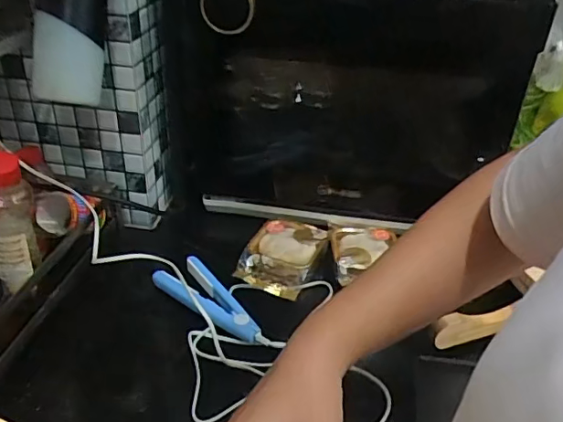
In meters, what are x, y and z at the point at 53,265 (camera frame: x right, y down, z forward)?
(-0.262, 0.062, 0.609)

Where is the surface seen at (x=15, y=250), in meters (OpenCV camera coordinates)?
(-0.260, 0.039, 0.519)

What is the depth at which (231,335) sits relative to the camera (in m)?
0.595

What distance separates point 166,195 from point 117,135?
129 millimetres

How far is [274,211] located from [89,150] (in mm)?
273

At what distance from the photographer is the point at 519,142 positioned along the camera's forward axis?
0.661 m

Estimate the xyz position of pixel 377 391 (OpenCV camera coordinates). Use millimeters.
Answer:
(86, 163, 480)

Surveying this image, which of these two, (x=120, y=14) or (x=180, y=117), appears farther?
(x=180, y=117)

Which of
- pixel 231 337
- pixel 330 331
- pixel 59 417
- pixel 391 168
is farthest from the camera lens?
pixel 391 168

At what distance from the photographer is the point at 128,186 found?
2.431 feet

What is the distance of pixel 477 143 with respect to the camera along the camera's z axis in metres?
1.097

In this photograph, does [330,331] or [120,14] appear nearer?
[330,331]

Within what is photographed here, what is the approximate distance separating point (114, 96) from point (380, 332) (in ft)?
1.562

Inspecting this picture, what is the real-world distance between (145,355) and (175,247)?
156 millimetres

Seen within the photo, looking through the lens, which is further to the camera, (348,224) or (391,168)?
(391,168)

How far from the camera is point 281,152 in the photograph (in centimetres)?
98.1

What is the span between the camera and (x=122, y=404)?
0.746 metres

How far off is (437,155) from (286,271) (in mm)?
549

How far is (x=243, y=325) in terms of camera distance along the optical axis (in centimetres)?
59.1

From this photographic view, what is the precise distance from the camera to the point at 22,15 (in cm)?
59.2

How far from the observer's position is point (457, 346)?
0.596 meters

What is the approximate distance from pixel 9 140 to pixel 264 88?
59.7 centimetres

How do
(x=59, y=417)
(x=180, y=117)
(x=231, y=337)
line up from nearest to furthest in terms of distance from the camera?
(x=231, y=337) < (x=59, y=417) < (x=180, y=117)
